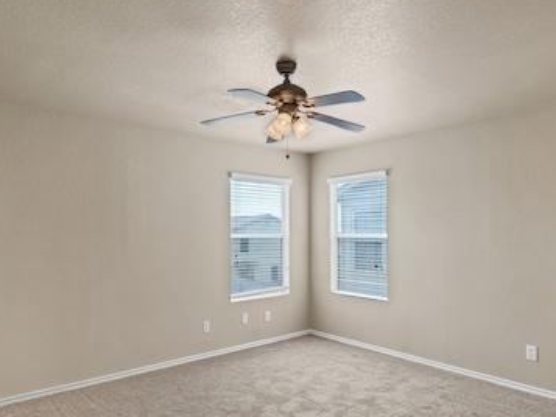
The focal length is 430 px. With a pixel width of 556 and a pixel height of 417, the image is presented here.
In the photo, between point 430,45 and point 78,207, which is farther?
point 78,207

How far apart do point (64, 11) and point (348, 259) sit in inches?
158

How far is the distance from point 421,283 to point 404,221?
0.69m

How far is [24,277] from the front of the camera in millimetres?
3627

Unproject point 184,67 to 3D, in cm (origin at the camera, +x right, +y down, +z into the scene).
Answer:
(-60, -90, 287)

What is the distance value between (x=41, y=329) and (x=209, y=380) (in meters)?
1.51

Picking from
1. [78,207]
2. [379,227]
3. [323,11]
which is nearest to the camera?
[323,11]

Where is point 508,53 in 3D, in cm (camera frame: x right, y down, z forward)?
(139, -93, 263)

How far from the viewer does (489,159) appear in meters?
3.96

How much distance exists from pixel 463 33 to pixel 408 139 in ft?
7.55

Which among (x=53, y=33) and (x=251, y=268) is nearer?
(x=53, y=33)

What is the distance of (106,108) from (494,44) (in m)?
2.98

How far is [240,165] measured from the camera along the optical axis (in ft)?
16.7

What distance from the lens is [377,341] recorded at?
15.8 feet

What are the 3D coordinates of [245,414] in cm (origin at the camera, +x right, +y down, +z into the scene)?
(-24, 156, 316)

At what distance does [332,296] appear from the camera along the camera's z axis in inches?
213

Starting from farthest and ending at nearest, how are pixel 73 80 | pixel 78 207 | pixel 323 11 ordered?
1. pixel 78 207
2. pixel 73 80
3. pixel 323 11

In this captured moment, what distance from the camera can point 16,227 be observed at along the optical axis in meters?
3.62

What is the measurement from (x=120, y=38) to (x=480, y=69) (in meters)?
2.23

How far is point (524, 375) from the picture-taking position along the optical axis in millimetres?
3604

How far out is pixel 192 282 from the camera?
4.63 metres

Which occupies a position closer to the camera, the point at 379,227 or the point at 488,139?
the point at 488,139

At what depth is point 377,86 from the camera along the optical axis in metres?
3.21
